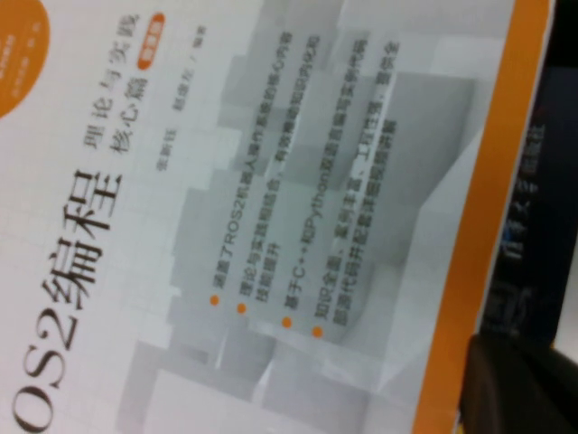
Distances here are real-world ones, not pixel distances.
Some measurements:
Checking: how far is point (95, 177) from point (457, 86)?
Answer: approx. 0.103 meters
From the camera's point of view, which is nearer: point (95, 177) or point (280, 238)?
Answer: point (280, 238)
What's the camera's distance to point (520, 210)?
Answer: approx. 0.143 meters
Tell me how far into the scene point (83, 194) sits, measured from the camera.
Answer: approx. 0.162 meters
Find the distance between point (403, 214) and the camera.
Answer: approx. 0.126 meters
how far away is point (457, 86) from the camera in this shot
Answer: approx. 0.127 meters
